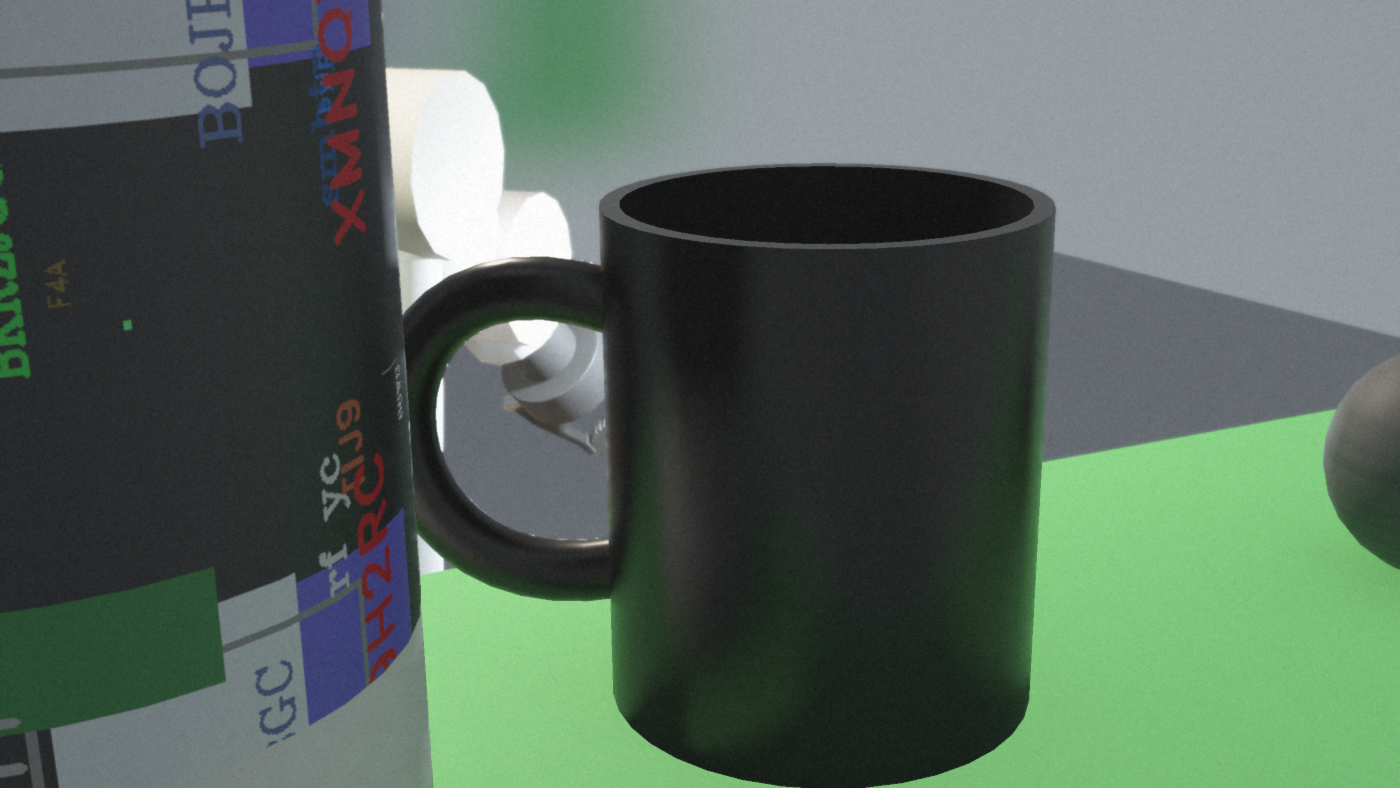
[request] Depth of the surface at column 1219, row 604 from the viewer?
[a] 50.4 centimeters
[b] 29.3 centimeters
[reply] [b] 29.3 centimeters
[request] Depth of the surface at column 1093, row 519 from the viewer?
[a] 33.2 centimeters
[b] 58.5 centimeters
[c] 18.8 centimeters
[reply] [a] 33.2 centimeters
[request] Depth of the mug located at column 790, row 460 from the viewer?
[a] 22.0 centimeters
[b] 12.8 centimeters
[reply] [a] 22.0 centimeters
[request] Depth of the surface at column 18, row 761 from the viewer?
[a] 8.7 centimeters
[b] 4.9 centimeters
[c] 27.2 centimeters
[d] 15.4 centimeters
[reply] [d] 15.4 centimeters
